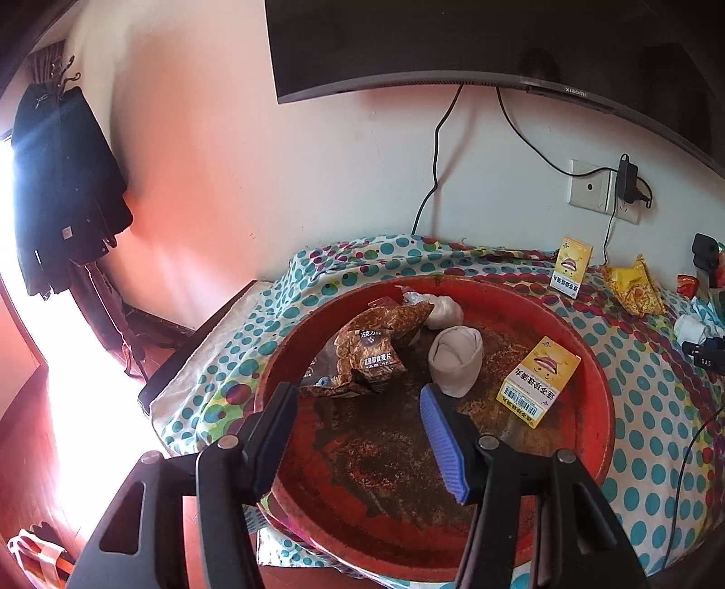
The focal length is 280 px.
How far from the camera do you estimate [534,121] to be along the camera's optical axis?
31.1 centimetres

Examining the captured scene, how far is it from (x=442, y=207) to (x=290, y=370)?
40.3cm

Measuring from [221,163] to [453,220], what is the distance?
588mm

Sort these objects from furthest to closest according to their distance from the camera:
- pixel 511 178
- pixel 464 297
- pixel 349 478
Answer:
pixel 511 178
pixel 464 297
pixel 349 478

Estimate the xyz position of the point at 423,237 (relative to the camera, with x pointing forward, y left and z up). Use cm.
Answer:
(50.0, -12.4, 14.0)

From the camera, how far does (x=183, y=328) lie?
50.07 inches

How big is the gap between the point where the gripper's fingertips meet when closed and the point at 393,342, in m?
0.105

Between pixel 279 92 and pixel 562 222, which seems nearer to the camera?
pixel 279 92

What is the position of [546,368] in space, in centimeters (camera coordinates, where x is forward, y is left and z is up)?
(21.0, -17.3, -5.2)

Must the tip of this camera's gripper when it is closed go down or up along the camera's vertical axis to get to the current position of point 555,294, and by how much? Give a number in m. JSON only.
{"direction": "up", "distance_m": 0.061}

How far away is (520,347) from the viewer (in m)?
0.276

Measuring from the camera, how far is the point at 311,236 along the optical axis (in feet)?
2.073

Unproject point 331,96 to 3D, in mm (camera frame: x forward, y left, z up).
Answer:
(413, 50, 413)

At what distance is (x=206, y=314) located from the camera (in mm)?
1056

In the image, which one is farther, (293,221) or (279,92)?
(293,221)

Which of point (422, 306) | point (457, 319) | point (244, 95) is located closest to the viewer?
point (422, 306)

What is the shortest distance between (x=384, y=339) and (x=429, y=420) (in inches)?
3.95

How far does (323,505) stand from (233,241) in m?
0.753

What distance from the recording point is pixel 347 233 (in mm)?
591

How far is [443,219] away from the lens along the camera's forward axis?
0.493 metres

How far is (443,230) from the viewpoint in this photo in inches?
19.94

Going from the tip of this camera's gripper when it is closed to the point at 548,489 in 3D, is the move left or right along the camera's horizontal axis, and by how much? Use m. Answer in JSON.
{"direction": "right", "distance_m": 0.055}

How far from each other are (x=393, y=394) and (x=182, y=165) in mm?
859

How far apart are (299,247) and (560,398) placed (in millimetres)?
619

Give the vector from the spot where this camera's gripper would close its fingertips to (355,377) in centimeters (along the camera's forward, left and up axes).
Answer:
(7.2, 0.1, -1.3)

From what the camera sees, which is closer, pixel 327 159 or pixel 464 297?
pixel 464 297

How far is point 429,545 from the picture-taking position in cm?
13.6
